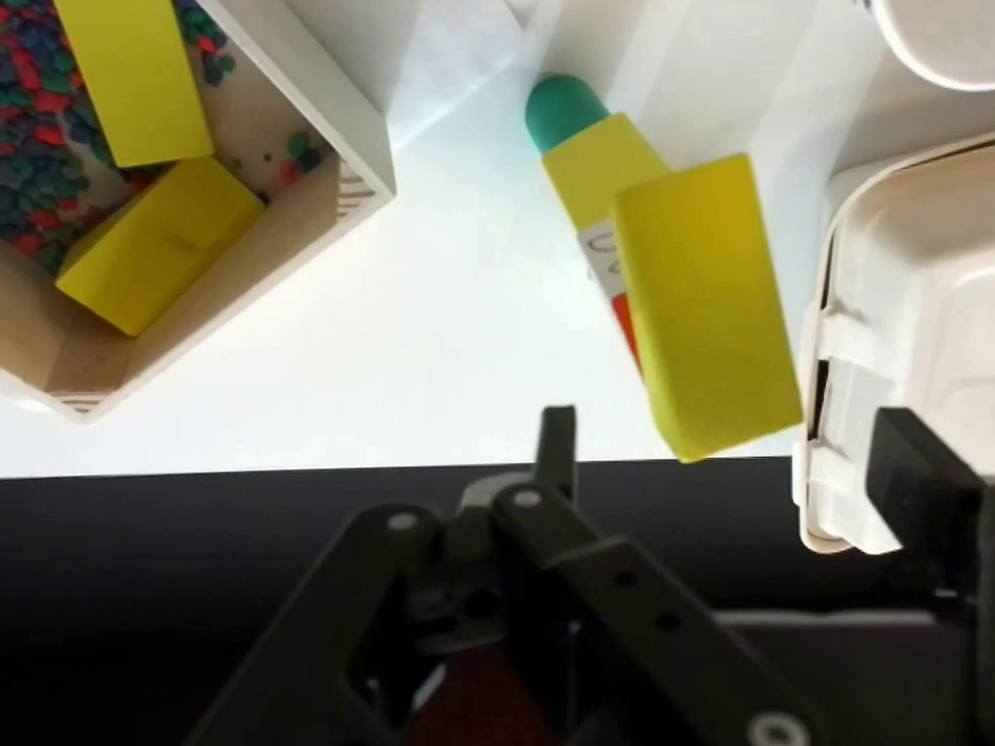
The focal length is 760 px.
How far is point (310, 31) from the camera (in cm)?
25.6
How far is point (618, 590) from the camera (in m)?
0.093
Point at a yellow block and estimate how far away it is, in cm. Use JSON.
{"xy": [155, 245], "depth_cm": 27.1}
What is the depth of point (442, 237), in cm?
31.6
